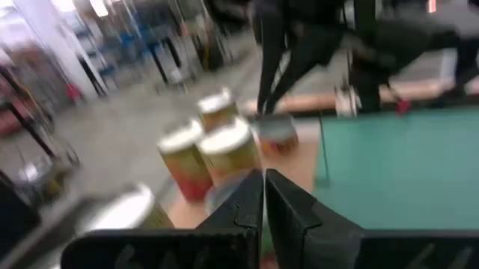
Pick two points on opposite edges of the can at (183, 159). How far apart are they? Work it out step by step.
Physical span ≈ 11.0 cm
Endpoints: (177, 123), (190, 201)
Span in the image = √((190 - 177)² + (201 - 123)²) = 79 px
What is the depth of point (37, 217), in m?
2.040
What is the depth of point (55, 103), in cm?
464.6
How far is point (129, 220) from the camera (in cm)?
20.3
